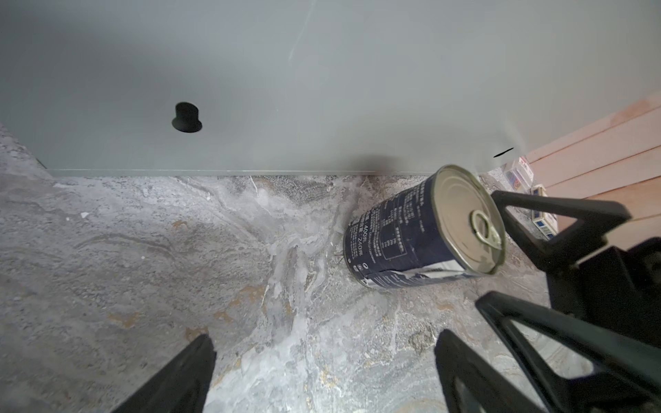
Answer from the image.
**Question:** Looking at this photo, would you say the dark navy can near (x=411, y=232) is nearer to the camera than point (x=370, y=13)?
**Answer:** Nope

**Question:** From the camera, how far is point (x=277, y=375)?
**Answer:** I'd estimate 16.8 centimeters.

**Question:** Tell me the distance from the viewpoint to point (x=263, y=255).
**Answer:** Roughly 19.0 centimeters.

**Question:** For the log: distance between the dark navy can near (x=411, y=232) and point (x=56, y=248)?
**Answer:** I get 21.8 centimeters.

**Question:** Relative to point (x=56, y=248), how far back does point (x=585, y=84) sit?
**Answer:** Roughly 6.4 centimeters.

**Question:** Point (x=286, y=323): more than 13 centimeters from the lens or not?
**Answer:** Yep

